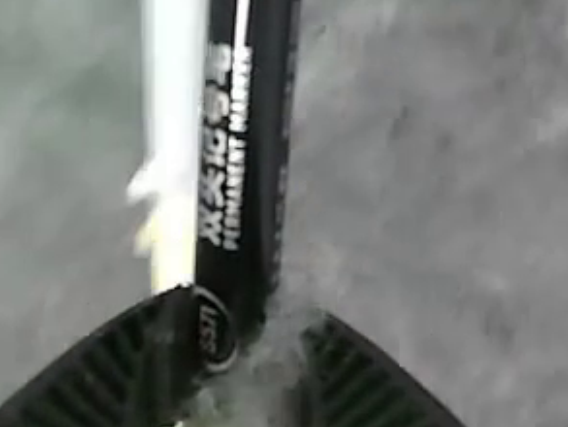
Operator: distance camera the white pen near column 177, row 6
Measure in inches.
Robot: 6.8in
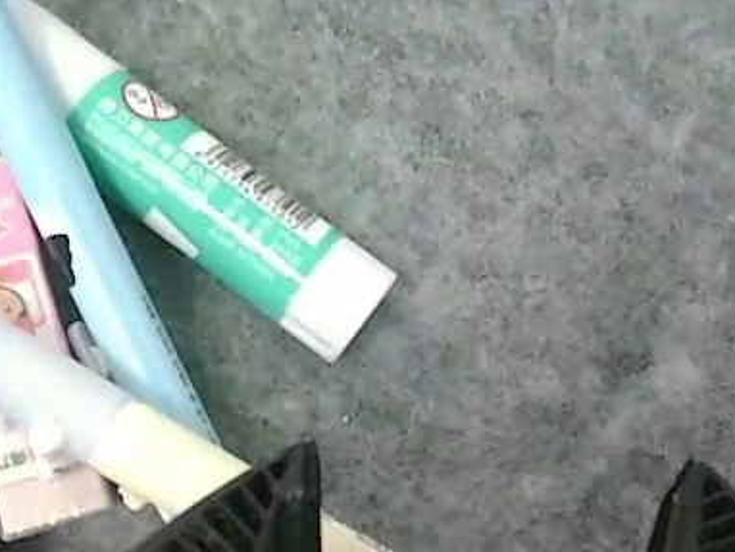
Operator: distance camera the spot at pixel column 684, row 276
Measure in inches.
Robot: 7.0in
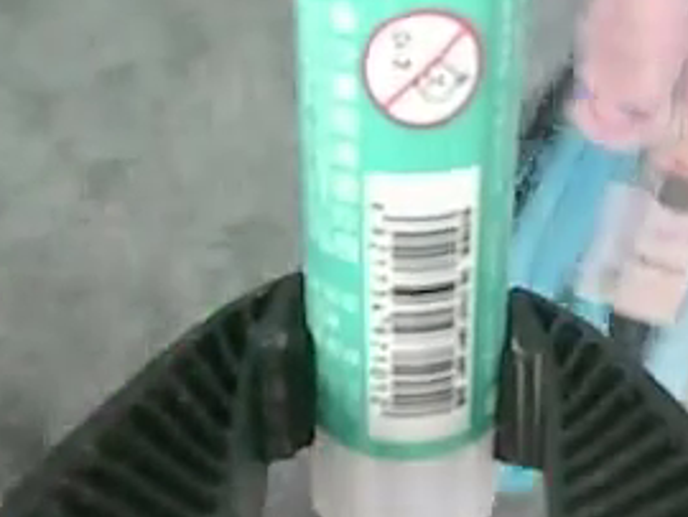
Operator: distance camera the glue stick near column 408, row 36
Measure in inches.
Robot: 3.6in
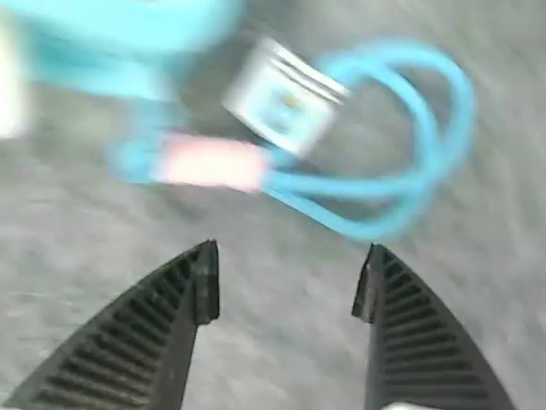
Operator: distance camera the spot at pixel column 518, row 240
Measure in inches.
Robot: 7.9in
